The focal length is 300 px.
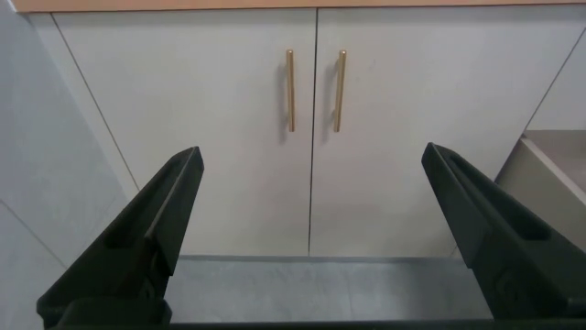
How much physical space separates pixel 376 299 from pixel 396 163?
460mm

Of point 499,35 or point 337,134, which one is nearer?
point 499,35

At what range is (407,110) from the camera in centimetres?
50.5

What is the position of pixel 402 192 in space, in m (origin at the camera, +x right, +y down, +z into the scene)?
(0.245, 0.054, 0.649)

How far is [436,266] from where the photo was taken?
91.0 centimetres

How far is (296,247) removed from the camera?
2.621ft

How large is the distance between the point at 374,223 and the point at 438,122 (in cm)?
30.1

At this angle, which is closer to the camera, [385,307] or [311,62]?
[311,62]

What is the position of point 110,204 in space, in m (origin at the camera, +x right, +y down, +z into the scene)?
(-0.369, 0.075, 0.608)

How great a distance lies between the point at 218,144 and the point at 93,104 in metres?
0.216

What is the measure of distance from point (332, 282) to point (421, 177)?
1.437ft

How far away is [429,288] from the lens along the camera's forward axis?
0.862 metres

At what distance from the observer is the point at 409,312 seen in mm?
816

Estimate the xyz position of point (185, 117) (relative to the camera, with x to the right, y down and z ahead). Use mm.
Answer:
(-183, -88, 520)

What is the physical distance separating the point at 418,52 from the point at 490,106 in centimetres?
17.4

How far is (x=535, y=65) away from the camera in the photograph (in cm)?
44.7

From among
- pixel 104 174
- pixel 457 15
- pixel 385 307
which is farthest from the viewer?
pixel 385 307

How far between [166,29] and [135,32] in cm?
4.6

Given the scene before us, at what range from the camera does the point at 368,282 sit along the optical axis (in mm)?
876

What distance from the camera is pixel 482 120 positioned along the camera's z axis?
0.518 m

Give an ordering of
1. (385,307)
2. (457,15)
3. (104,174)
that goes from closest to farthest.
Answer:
(457,15)
(104,174)
(385,307)

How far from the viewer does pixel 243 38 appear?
425mm

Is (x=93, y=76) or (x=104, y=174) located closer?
(x=93, y=76)
